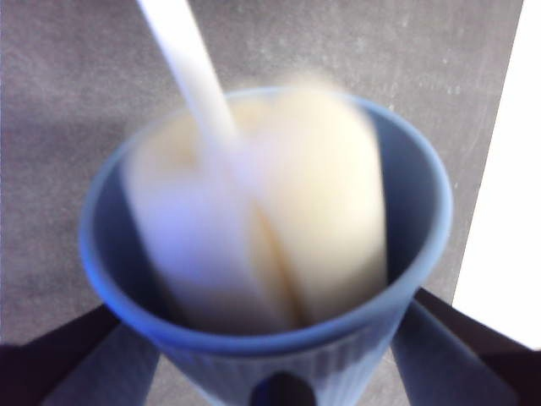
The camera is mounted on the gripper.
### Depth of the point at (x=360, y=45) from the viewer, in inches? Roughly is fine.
Maybe 12 in.

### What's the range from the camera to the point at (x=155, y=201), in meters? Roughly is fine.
It's 0.09 m away.

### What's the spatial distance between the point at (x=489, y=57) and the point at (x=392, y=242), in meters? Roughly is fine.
About 0.54 m.

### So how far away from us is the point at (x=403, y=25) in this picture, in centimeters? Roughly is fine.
It's roughly 34 cm from the lens.

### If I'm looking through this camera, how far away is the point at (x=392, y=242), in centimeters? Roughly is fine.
Estimated at 11 cm.

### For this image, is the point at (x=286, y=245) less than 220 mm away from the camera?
Yes

